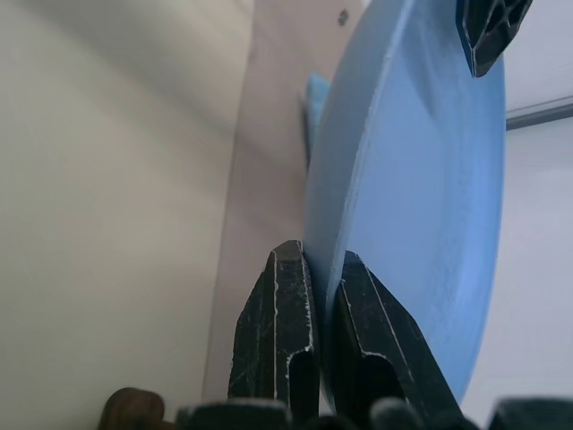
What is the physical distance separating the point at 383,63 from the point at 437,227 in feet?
0.447

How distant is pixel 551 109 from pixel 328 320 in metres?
0.870

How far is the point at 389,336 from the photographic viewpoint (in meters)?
0.063

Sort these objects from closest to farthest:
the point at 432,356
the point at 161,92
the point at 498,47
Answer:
the point at 432,356, the point at 498,47, the point at 161,92

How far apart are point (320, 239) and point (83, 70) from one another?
0.192 metres

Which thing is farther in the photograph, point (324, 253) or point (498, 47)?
point (498, 47)

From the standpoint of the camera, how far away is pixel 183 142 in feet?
0.838

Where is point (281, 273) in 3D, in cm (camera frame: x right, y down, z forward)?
(0.0, 1.2, 7.2)

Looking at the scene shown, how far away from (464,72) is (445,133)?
29 millimetres

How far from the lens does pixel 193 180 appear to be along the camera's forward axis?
257 millimetres

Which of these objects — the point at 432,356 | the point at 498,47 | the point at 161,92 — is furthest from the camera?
the point at 161,92

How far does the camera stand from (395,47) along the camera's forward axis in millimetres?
70

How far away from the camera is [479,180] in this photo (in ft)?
0.676

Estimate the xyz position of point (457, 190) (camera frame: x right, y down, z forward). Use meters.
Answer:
(0.098, -0.014, 0.197)

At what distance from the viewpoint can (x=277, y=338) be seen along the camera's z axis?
0.060 meters

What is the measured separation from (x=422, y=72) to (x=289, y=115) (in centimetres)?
25.2

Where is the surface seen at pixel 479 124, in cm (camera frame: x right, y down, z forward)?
(10.8, -5.0, 19.2)

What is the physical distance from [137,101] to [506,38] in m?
0.209

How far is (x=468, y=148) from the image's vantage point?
0.641 feet

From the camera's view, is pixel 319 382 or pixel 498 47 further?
pixel 498 47

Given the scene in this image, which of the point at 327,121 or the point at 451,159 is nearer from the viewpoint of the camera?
the point at 327,121

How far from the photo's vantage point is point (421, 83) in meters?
0.149

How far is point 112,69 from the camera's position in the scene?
0.699 ft
